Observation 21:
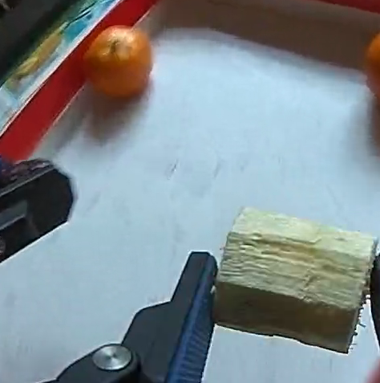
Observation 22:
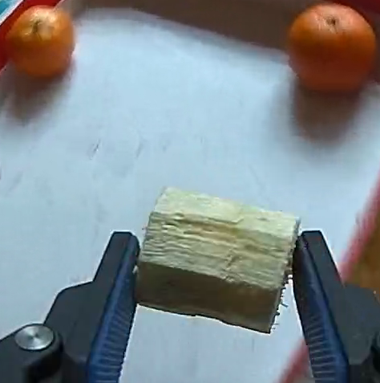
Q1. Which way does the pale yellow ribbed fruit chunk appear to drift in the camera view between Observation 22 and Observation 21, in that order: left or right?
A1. right

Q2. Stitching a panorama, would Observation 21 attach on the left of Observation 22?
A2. yes

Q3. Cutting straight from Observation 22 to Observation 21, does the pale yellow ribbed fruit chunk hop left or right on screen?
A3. right

